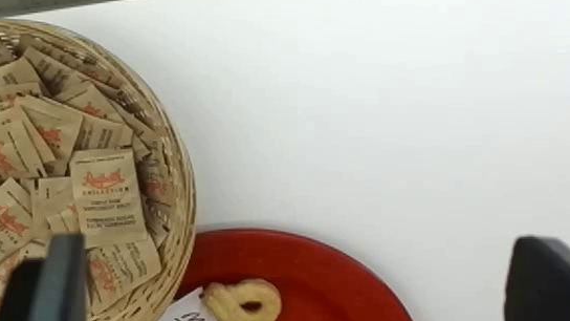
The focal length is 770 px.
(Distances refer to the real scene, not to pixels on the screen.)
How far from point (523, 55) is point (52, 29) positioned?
12.09 inches

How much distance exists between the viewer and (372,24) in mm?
527

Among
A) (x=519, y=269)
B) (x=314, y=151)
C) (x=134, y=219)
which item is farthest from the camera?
(x=314, y=151)

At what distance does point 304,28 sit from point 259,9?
0.032 meters

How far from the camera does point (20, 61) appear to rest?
19.17 inches

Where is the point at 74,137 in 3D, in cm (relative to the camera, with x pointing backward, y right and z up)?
(-49.9, -14.0, 1.5)

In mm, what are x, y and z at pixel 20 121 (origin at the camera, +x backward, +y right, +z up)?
(-494, -176, 27)

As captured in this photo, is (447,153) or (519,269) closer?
(519,269)

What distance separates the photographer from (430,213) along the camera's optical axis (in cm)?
56.3

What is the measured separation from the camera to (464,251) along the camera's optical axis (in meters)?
0.572

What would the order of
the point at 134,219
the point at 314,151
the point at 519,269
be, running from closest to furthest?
the point at 519,269, the point at 134,219, the point at 314,151

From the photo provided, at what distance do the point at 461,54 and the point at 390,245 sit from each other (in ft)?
0.458

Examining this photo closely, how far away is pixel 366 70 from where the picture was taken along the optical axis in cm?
53.5

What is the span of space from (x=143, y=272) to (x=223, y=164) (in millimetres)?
97

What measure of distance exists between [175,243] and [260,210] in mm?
85

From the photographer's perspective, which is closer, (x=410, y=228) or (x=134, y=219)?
(x=134, y=219)

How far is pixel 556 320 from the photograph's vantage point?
15.4 centimetres

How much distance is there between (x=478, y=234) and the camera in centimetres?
57.0

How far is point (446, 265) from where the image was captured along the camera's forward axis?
57.3 cm

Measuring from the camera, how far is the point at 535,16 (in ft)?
1.764

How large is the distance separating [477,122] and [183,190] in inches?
8.27

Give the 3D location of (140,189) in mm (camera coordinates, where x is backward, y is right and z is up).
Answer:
(-507, -96, -19)
